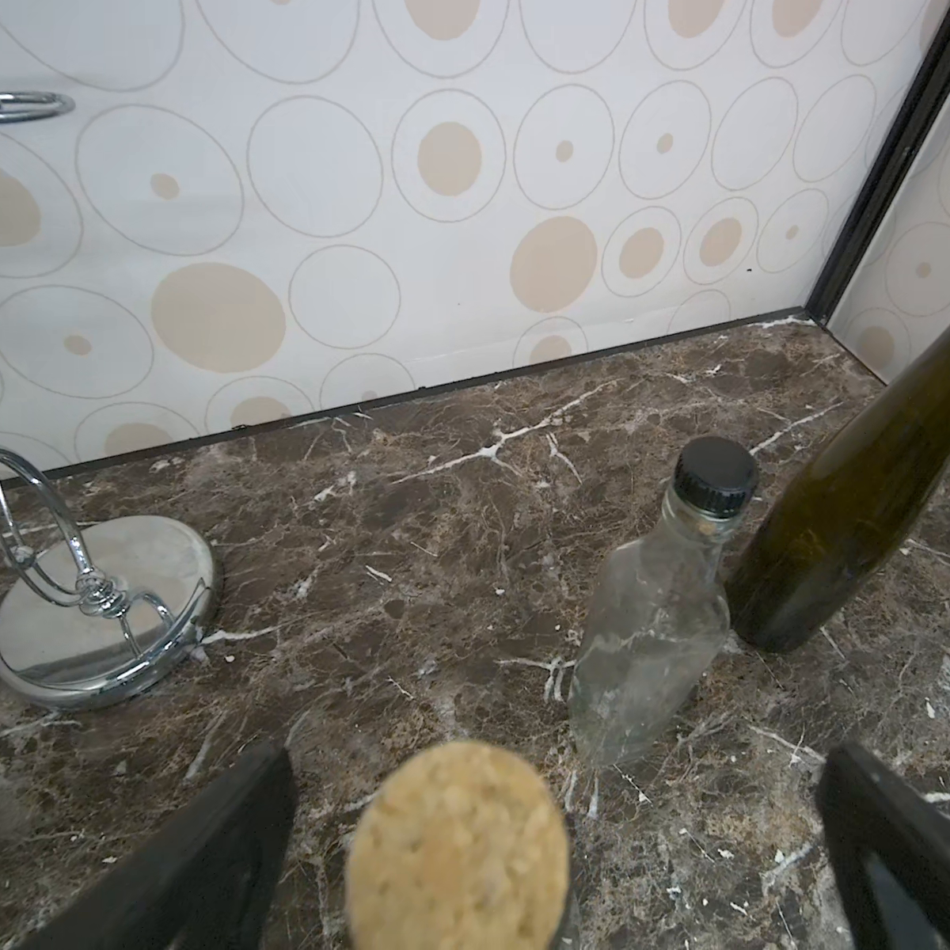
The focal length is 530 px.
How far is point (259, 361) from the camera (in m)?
0.530
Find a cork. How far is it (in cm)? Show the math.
Location: (458, 849)
Edge pixels: (350, 844), (569, 844)
Size in pixels = 569 − 350 = 219 px
Real size ≈ 2.2 cm
Depth = focal length × real size ÷ size in pixels = 530 × 2.2 ÷ 219 = 5.3 cm
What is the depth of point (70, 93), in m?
0.352
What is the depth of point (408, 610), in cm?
43.2
